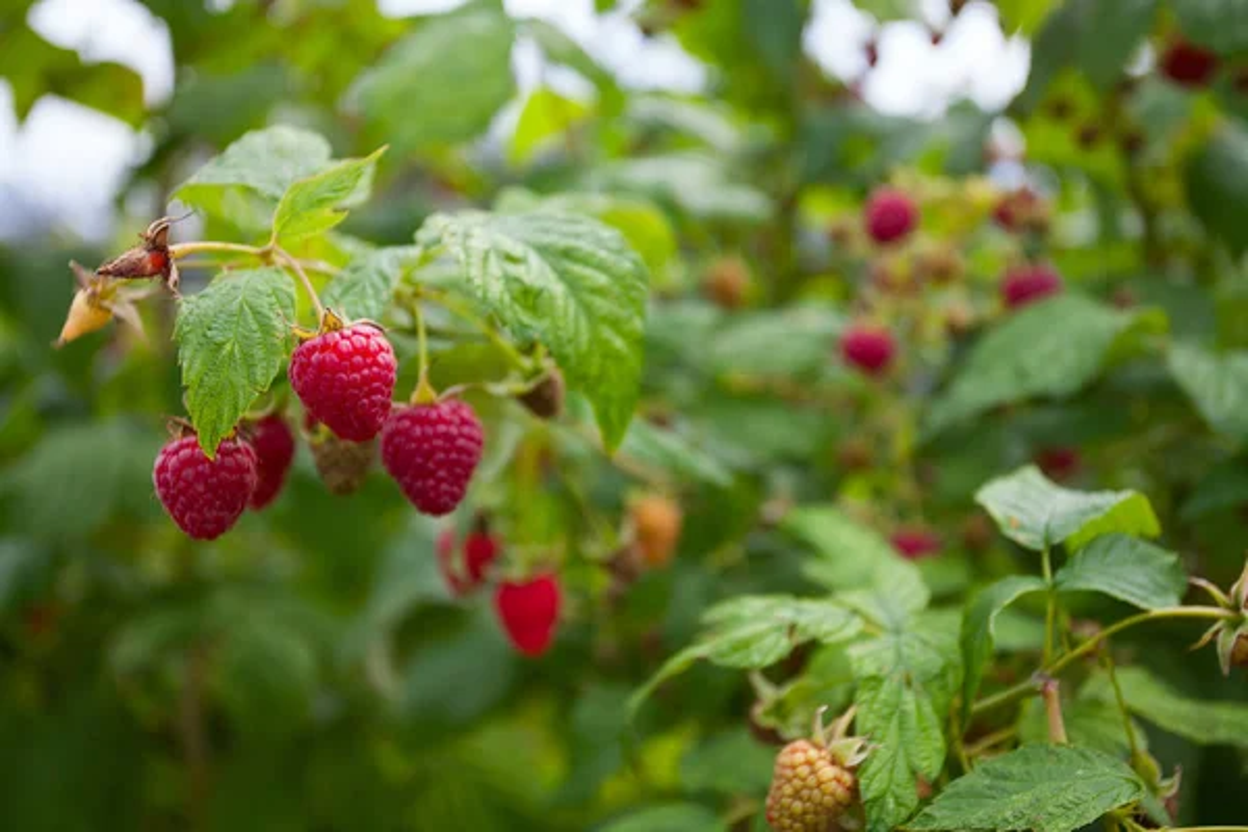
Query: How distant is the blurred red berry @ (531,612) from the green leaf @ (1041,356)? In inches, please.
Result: 6.2 inches
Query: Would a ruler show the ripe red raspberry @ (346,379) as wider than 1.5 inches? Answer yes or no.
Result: no
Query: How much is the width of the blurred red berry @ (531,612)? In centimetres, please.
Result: 1.6 centimetres
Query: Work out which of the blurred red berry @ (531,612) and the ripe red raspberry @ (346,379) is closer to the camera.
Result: the ripe red raspberry
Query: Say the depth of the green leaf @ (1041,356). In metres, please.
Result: 0.483 metres
